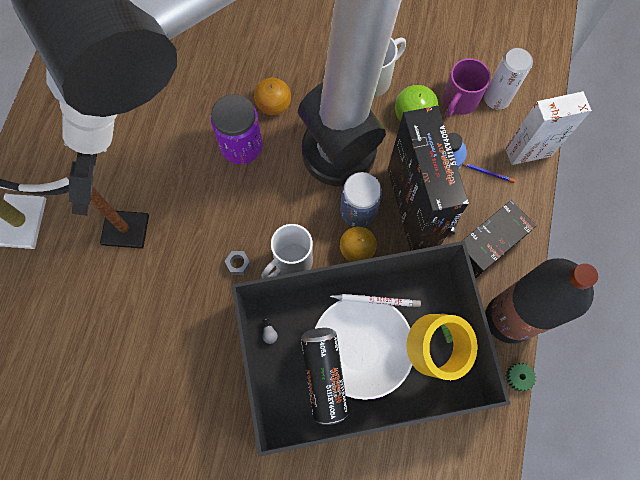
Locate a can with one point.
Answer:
[324,375]

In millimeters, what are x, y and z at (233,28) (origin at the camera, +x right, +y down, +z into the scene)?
(-177, -433, 1229)

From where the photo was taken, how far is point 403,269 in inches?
41.55

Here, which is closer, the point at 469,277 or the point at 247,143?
the point at 469,277

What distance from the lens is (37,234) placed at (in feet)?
3.57

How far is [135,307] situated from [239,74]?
1.634ft

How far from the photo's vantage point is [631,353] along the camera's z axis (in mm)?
1221

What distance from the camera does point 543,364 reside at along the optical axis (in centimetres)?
171.0

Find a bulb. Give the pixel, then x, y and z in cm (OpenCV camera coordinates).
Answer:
[268,332], at (-8.7, 15.6, 101.5)

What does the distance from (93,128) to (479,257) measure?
0.65 m

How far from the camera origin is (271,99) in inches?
43.84

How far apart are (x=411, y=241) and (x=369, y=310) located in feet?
0.50

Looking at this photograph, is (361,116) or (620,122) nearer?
(361,116)

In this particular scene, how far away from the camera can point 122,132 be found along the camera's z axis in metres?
1.16

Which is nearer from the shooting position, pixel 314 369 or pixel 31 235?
pixel 314 369

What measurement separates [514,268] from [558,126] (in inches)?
10.13

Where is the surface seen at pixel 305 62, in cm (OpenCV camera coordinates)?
(-2.9, -35.6, 120.6)

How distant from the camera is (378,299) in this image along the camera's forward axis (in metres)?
0.96

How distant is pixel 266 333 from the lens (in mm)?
1015
